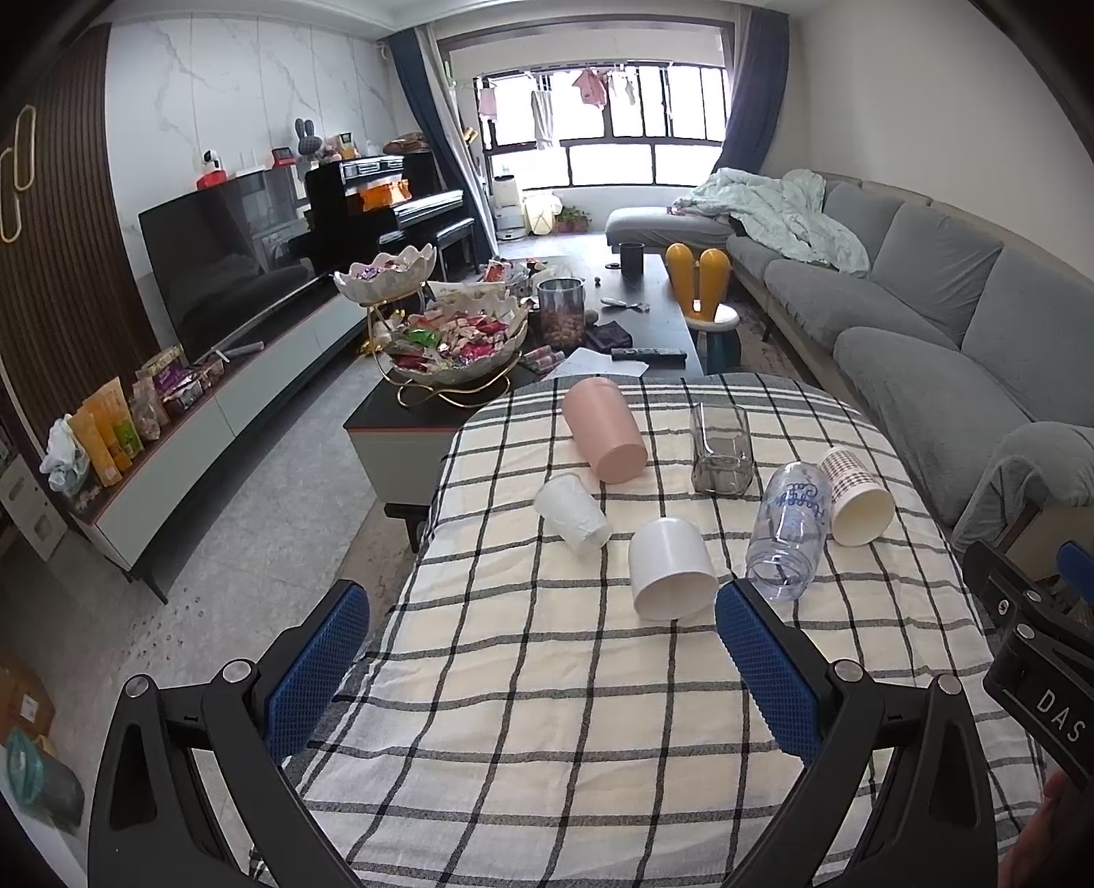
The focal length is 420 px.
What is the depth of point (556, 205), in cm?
405.0
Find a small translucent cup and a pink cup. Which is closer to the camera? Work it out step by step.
Small translucent cup: at (573, 511), depth ≈ 36.3 cm
Pink cup: at (606, 432), depth ≈ 41.9 cm
Compare the depths: 36.3 < 41.9
Closer to the camera: small translucent cup
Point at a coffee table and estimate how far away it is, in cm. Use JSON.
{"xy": [424, 410], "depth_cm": 76.2}
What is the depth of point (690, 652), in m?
0.291
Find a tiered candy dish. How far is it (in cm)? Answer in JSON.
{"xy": [459, 342], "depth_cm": 75.5}
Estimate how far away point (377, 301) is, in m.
0.645
